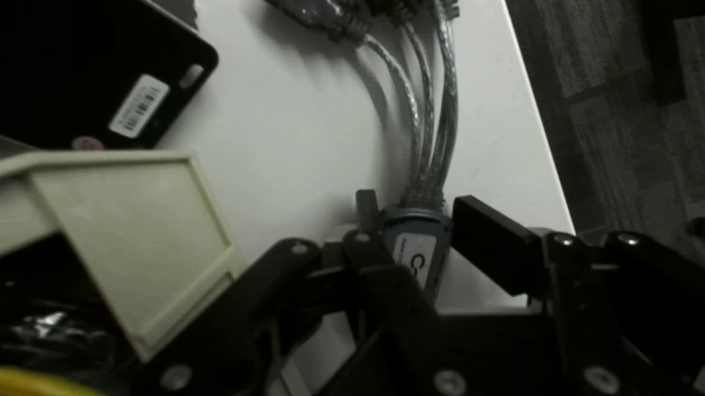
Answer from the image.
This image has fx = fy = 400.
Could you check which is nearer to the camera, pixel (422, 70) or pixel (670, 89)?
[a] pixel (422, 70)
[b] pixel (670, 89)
a
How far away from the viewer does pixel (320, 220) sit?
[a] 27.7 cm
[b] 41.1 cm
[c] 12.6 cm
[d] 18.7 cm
d
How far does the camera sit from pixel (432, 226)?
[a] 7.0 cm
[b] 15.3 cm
b
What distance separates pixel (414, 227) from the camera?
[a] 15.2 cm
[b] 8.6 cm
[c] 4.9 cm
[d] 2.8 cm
a
